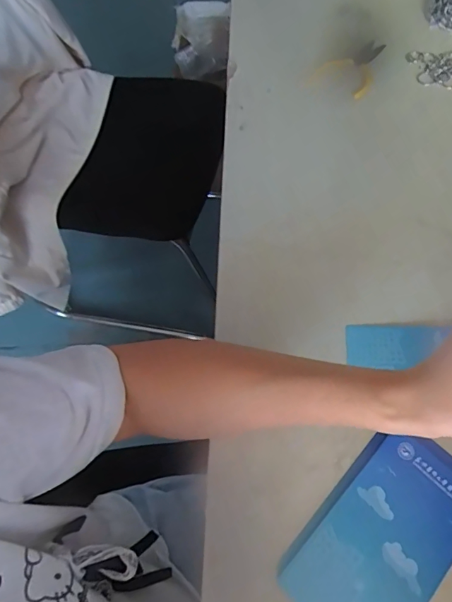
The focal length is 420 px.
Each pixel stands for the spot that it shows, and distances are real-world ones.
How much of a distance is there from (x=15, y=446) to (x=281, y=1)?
35.73 inches

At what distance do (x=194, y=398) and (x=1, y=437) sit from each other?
11.3 cm

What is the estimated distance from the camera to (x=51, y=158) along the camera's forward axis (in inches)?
34.90

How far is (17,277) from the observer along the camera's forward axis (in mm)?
922

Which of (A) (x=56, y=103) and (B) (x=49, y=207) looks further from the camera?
(A) (x=56, y=103)

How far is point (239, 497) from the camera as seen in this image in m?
0.319

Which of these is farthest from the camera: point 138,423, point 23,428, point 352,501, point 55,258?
point 55,258

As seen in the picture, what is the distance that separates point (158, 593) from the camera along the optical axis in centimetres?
37.6

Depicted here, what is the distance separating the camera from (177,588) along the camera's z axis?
14.89 inches

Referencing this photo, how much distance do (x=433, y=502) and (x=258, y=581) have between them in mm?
131

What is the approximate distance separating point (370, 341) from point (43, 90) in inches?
36.40

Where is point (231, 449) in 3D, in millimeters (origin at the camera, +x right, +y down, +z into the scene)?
(8, 112, 333)

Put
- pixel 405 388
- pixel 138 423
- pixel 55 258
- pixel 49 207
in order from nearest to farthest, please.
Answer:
pixel 405 388
pixel 138 423
pixel 49 207
pixel 55 258

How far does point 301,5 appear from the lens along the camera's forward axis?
86.0 centimetres

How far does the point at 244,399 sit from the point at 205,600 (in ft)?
0.432

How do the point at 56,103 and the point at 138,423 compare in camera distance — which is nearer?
the point at 138,423

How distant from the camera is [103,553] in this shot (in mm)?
295

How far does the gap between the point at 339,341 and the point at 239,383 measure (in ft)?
0.393

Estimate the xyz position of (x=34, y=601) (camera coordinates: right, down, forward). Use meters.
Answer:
(-0.100, 0.162, 0.259)

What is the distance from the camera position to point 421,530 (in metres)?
0.284

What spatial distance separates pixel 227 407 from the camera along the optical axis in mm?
298

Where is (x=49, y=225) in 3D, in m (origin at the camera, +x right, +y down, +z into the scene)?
(-0.328, -0.149, 0.872)

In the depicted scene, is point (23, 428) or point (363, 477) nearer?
point (23, 428)
